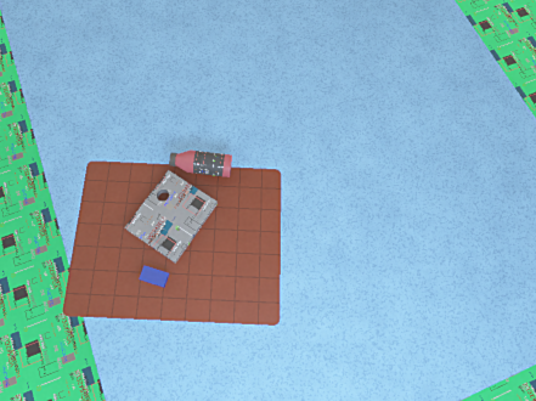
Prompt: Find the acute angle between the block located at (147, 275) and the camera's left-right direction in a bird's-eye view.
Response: About 16 deg.

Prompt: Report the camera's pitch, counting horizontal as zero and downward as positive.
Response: About 73 deg.

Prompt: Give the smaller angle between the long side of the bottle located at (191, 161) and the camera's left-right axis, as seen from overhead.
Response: About 6 deg.

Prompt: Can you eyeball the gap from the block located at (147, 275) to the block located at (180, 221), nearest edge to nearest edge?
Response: About 0.025 m.

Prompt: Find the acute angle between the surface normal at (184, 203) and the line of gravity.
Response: About 0 deg.

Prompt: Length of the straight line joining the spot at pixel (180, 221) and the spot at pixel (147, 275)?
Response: About 0.127 m.

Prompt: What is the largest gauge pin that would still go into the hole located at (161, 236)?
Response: About 0.034 m.

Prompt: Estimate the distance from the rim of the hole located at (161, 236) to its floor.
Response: About 0.006 m.

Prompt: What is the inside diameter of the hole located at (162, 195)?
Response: About 0.027 m.

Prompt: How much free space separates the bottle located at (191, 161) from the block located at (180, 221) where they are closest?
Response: About 0.010 m.

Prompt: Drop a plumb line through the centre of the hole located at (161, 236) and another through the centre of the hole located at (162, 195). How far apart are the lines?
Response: About 0.089 m.

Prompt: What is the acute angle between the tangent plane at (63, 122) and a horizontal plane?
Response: About 0 deg.

